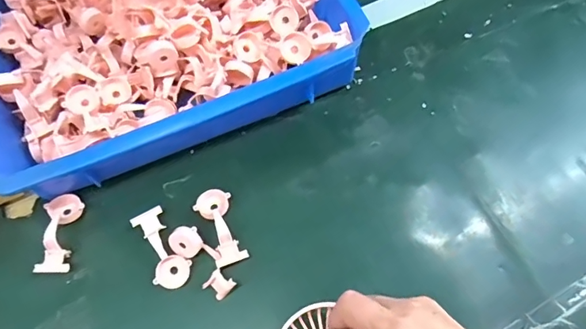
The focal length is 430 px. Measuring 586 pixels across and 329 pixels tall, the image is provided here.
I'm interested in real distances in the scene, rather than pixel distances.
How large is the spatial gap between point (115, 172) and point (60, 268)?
0.327 feet

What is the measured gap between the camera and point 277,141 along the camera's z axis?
1.452 ft

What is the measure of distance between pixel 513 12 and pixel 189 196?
1.400 feet

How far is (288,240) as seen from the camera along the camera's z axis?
1.318ft

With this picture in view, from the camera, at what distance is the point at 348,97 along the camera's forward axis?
46.8 cm

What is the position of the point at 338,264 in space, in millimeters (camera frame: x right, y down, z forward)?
(42, 91, 394)

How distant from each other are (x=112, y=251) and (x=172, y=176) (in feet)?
0.29

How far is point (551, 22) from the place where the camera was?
50.3 centimetres

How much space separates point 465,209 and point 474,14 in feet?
0.80

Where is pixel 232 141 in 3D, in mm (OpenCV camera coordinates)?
(-62, -24, 447)

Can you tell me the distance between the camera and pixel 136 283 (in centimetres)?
38.4

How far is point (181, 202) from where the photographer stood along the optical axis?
0.42 meters

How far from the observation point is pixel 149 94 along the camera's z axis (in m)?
0.43

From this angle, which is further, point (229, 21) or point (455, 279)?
point (229, 21)

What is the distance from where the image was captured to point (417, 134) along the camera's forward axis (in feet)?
1.48

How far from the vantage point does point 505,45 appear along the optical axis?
1.604ft

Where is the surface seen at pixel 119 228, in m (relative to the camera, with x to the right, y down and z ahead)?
(-0.165, 0.061, 0.410)

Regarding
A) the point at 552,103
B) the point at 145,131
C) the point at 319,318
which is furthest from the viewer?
the point at 552,103

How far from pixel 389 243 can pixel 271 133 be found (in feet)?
0.53

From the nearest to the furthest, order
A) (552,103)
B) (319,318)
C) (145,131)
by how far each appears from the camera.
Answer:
(319,318) → (145,131) → (552,103)

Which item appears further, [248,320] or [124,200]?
[124,200]

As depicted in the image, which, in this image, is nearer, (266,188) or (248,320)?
(248,320)

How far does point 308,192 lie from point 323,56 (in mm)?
131
